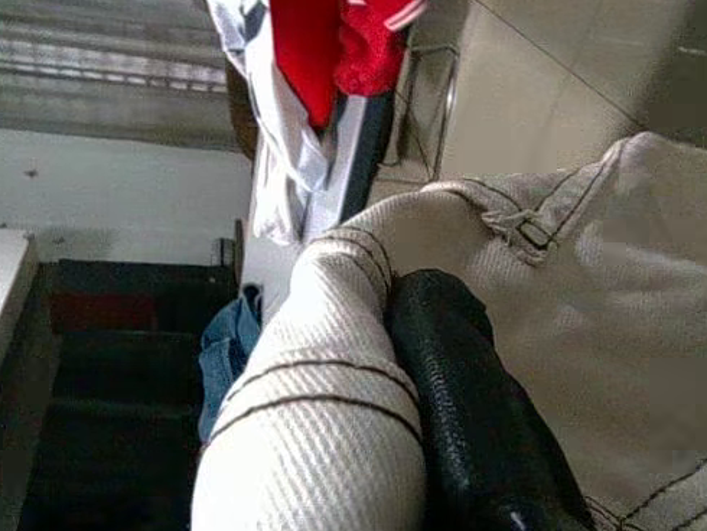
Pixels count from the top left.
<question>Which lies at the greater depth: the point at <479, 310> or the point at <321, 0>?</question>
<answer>the point at <321, 0></answer>
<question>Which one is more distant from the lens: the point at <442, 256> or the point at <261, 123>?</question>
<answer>the point at <261, 123></answer>
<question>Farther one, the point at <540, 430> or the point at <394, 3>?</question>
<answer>the point at <394, 3></answer>
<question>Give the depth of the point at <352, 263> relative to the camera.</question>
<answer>3.6 in</answer>
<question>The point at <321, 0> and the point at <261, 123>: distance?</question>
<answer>4.7 in</answer>
